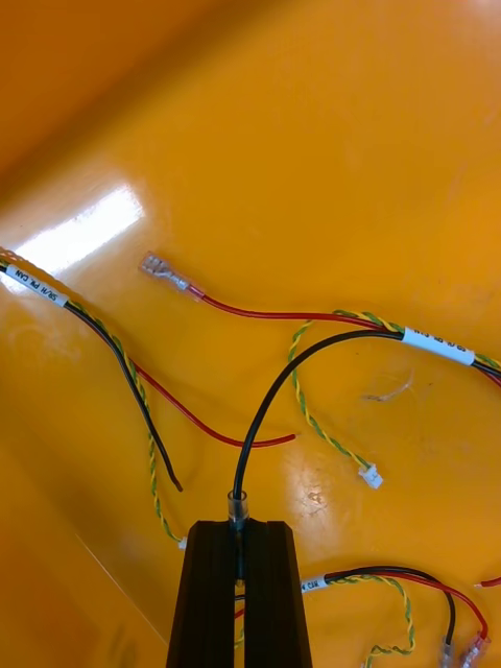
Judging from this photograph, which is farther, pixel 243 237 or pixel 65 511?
pixel 65 511

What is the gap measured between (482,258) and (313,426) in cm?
7.7

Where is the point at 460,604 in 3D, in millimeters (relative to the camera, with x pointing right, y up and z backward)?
(90, -111, -167)

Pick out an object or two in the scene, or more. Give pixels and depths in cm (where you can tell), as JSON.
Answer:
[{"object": "black cable", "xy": [309, 351]}, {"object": "white tag", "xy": [42, 289], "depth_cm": 14.5}]

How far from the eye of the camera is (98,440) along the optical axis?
170mm

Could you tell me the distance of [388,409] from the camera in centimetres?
14.3

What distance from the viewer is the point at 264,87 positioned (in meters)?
0.115

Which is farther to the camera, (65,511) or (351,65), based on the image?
(65,511)

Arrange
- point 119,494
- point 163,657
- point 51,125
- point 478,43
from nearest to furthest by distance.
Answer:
point 478,43 < point 51,125 < point 119,494 < point 163,657

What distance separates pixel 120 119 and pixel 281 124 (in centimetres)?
4.9

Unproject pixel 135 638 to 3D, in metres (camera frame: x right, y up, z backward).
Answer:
(-0.051, -0.147, -0.197)

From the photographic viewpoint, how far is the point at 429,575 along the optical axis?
0.541ft

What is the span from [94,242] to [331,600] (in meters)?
0.177

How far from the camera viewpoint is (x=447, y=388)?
137mm

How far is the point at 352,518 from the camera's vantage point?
6.35 inches

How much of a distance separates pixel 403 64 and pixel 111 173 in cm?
9.0

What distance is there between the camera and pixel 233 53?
0.372ft

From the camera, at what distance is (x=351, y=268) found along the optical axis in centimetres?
12.9
